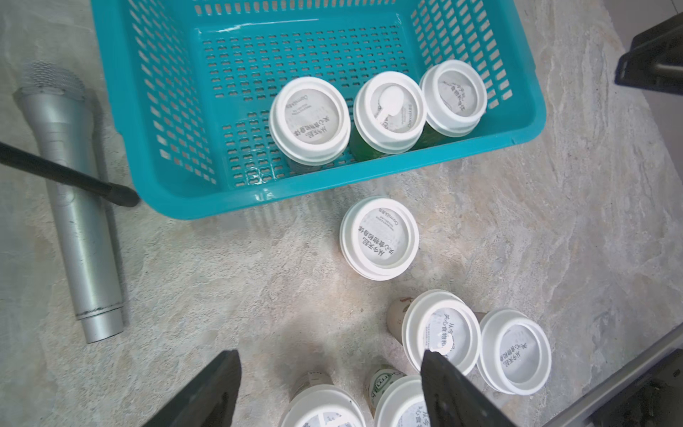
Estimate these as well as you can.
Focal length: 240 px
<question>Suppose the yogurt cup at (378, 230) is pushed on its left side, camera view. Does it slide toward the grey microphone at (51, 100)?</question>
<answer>No.</answer>
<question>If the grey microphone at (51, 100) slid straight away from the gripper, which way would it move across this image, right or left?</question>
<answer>Left.</answer>
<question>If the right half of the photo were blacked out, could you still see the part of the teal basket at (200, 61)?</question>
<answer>Yes.</answer>
